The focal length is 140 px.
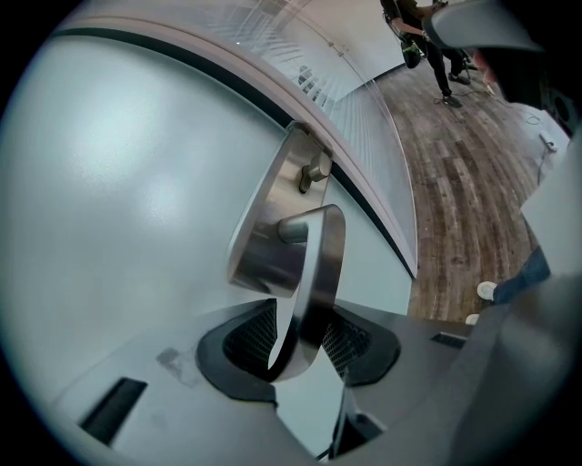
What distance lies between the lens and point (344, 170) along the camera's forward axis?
0.618 ft

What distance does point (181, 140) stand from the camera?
78 millimetres

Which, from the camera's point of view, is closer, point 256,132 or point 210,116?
point 210,116

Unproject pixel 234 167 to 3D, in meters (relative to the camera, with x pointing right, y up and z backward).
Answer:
(-0.050, 0.056, -0.106)

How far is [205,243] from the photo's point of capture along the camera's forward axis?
89 millimetres

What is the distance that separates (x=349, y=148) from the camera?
19.1 centimetres

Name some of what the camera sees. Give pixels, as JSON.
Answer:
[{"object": "curved lever", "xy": [320, 265]}]

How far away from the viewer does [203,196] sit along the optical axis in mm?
90

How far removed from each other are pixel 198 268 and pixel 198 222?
33 millimetres

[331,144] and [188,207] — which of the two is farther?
[331,144]

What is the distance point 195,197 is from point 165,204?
0.071 feet

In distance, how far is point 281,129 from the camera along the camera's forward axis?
14.3 centimetres

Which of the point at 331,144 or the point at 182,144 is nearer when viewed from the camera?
the point at 182,144

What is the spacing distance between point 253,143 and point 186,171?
0.07m

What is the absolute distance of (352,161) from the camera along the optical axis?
0.19m

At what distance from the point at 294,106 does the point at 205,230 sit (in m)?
0.16

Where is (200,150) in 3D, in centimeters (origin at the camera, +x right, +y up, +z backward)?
(-7.4, 6.7, -8.8)

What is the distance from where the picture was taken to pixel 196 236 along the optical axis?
86 mm
